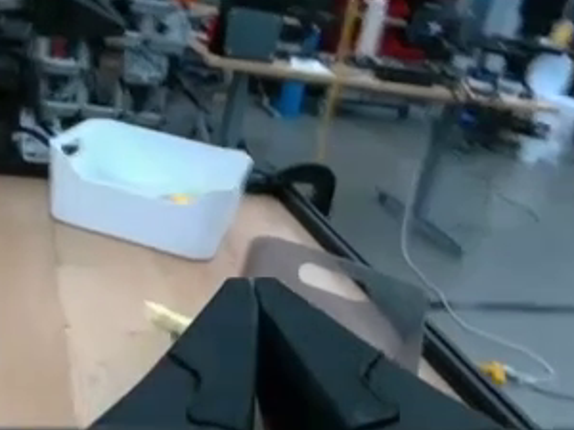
pixel (343, 88) camera range: 2487 millimetres
depth to pixel (12, 69): 632 millimetres
pixel (111, 33) or pixel (553, 299) farther away: Pixel (553, 299)
closest between pixel (517, 94) and pixel (266, 285): Pixel (266, 285)
